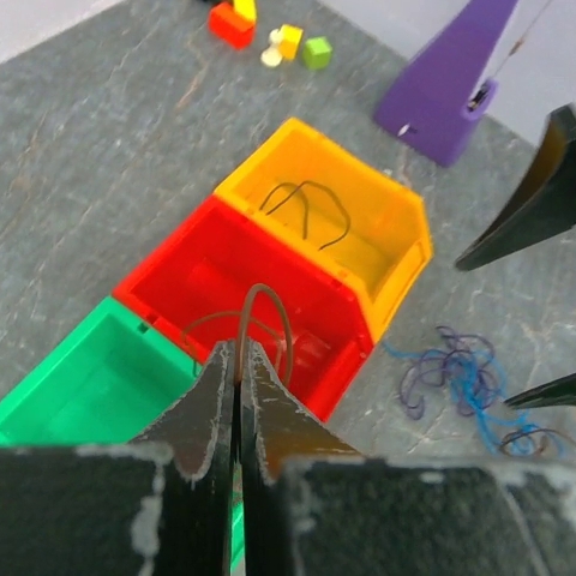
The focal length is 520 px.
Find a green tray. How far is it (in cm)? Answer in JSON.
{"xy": [112, 377], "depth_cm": 41.3}
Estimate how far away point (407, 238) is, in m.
0.486
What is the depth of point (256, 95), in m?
0.591
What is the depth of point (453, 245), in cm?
54.0
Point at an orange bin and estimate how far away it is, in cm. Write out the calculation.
Position in the image: (328, 204)
Edges: (261, 146), (412, 282)
Apparent size = sqrt((412 - 261)**2 + (282 - 146)**2) = 203 px
True size ~ 18.1 cm
Depth = focal length * true size / apparent size = 520 * 18.1 / 203 = 46.4 cm
